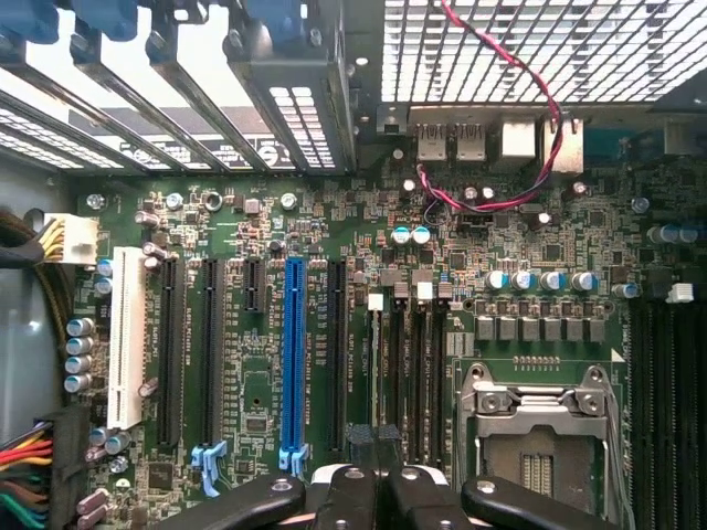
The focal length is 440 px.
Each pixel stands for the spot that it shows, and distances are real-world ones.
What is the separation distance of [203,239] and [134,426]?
0.332 ft

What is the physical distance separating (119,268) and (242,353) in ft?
0.234

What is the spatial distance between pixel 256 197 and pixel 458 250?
104mm

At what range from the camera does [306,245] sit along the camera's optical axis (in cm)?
21.8

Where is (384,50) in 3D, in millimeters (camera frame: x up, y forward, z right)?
(71, 140, 10)

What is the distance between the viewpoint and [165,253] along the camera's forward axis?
21.8cm

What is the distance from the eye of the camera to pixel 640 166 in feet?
0.685

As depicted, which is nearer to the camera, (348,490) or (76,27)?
(348,490)

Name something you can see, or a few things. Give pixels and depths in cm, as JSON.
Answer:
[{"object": "board", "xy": [265, 363], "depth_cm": 21.6}]

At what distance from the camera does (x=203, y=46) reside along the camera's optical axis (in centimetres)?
11.3

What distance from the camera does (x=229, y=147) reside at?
18.3 cm

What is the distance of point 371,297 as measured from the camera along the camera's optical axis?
0.632ft

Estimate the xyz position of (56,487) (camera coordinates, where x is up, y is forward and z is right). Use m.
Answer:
(-0.099, 0.195, -0.134)

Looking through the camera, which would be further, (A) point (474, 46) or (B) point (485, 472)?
(B) point (485, 472)

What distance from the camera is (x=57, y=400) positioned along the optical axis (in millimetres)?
219

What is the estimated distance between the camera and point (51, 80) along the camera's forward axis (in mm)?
125

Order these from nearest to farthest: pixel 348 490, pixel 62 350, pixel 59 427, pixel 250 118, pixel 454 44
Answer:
pixel 348 490
pixel 454 44
pixel 250 118
pixel 59 427
pixel 62 350

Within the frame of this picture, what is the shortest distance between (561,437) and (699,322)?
0.085 meters
